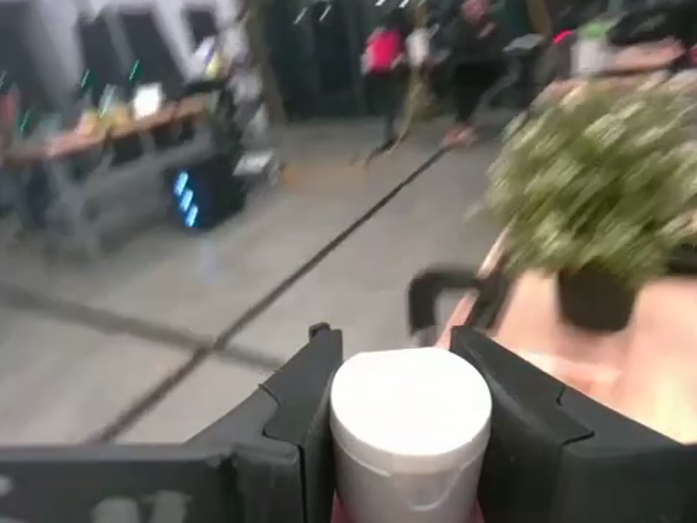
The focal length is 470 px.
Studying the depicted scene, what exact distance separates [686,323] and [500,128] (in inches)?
150.65

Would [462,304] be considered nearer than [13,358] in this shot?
Yes

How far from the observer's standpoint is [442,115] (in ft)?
13.700

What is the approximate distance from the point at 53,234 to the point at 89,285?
74.5cm

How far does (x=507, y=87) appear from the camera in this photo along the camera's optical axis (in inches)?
146.99

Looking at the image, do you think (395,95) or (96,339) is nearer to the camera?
(96,339)

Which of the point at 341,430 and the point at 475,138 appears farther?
the point at 475,138

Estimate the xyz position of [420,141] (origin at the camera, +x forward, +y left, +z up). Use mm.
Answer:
(4588, -703, 1167)

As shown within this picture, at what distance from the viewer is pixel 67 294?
2.785 m

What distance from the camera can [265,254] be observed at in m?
2.798

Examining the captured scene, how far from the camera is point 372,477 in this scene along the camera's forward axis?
68 millimetres

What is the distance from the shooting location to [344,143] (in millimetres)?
4641

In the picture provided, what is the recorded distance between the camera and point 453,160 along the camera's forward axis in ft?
12.788

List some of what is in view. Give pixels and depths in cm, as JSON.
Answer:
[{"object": "white cap", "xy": [411, 426], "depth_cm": 6.9}]

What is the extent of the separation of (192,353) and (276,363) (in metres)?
0.413

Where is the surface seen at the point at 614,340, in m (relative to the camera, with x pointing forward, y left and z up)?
(0.412, -0.238, -0.071)

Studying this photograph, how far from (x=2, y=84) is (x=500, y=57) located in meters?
3.444

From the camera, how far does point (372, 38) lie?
153.17 inches
